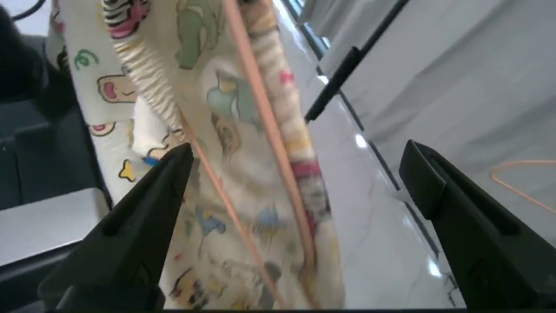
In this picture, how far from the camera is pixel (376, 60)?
roughly 156 cm
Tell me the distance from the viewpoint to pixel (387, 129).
roughly 158 cm
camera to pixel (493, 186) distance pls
roughly 121 cm
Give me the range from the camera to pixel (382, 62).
roughly 153 cm
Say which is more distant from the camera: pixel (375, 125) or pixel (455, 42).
pixel (375, 125)
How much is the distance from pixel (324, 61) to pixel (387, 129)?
roughly 60 cm
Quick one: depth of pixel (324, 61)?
roughly 181 cm
